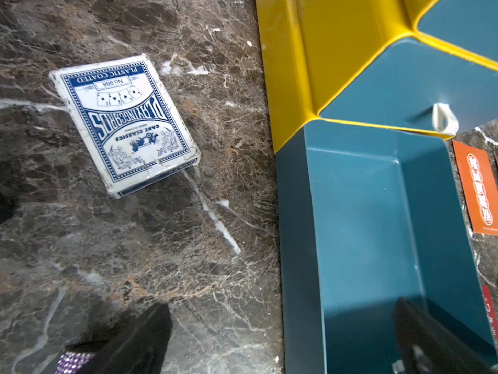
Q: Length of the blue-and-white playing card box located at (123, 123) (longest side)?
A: About 9.3 centimetres
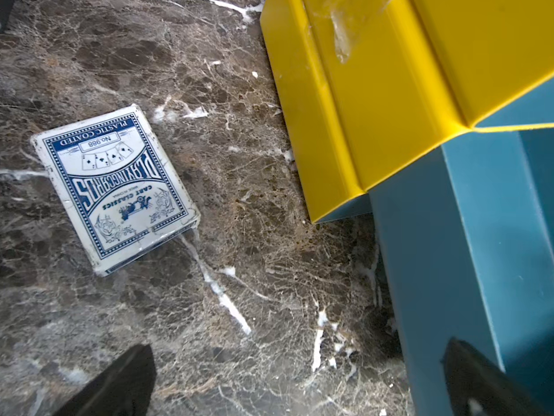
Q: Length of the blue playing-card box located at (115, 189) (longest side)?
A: About 9.2 centimetres
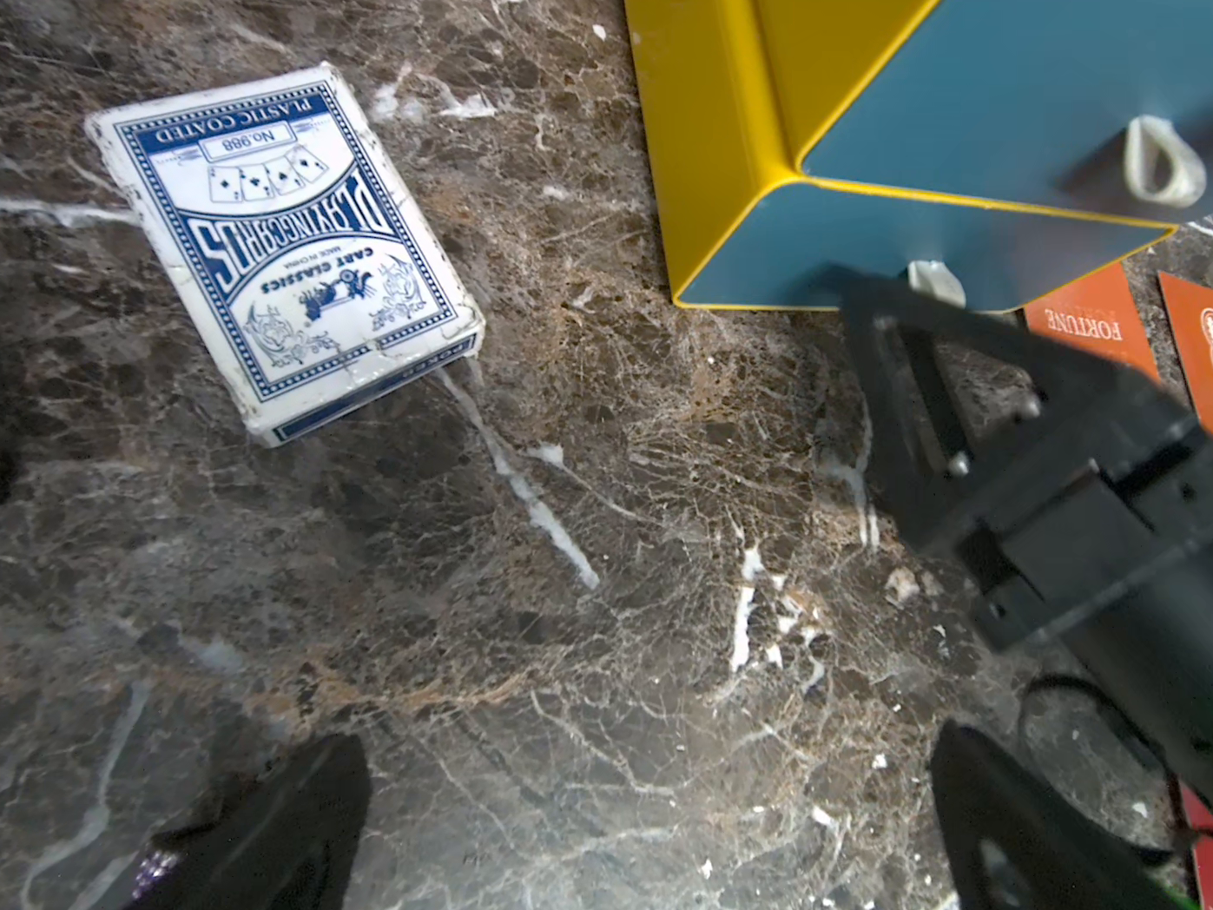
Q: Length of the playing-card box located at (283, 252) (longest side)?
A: About 9.4 centimetres
